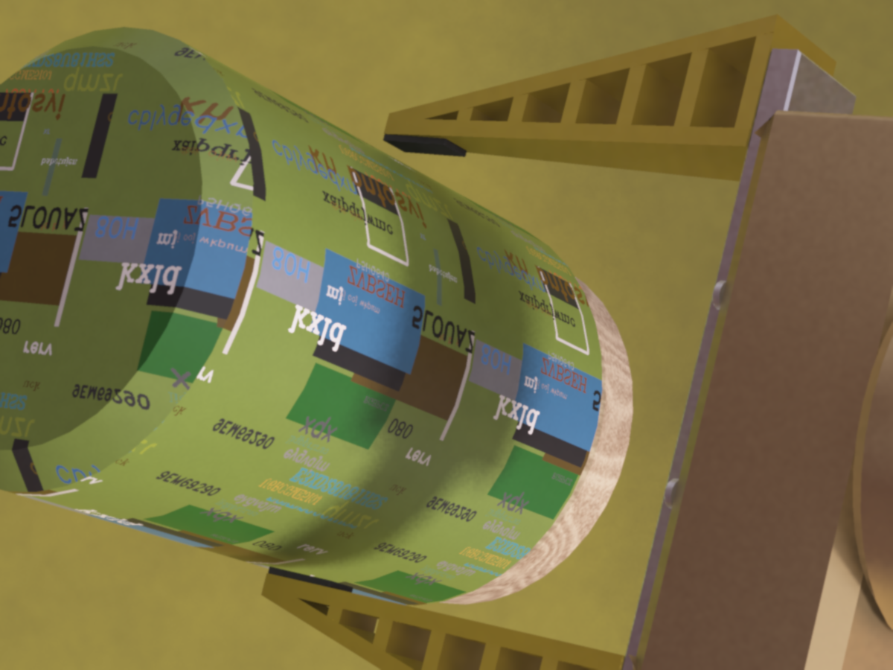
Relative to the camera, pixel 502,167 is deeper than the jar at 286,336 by 1.324 m.
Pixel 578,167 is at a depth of 1.717 m.
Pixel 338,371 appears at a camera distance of 0.403 m.
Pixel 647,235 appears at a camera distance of 1.701 m.
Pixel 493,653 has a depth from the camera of 0.396 m.
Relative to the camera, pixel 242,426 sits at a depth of 0.393 m.
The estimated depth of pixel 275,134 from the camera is 0.398 m.
